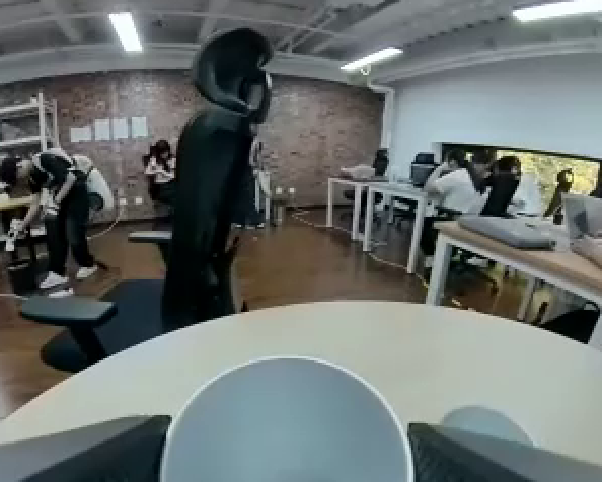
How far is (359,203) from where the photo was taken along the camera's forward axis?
3799 mm

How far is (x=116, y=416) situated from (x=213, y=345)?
169mm

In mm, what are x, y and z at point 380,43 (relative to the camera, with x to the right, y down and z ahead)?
(1304, -3264, 4612)

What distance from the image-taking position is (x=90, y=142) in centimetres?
404.6

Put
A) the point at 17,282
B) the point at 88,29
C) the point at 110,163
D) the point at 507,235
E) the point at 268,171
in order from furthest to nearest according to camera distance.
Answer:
the point at 268,171, the point at 110,163, the point at 88,29, the point at 17,282, the point at 507,235

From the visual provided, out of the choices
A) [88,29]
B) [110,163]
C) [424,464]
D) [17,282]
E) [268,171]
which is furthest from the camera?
[268,171]

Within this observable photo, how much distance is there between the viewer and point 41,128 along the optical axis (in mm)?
3207

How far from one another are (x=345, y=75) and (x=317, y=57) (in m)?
0.777

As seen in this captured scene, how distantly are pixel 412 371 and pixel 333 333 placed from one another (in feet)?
0.448

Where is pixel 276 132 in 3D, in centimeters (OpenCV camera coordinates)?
(-39.9, -184.0, 508.5)

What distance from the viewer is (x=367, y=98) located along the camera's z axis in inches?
218.52

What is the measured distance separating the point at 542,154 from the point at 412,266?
241.7cm

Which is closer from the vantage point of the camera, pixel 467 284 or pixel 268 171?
pixel 467 284

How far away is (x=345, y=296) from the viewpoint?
7.701ft

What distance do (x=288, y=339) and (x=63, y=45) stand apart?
5156 millimetres

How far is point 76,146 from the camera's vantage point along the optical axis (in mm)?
3960

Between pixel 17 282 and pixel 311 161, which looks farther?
pixel 311 161

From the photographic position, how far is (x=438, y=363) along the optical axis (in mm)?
386

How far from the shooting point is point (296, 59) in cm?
468.9

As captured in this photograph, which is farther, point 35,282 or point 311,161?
point 311,161

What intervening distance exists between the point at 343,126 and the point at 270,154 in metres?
1.482

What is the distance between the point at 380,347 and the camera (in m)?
0.424

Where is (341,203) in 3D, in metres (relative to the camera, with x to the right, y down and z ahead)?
(0.697, -0.649, 5.263)
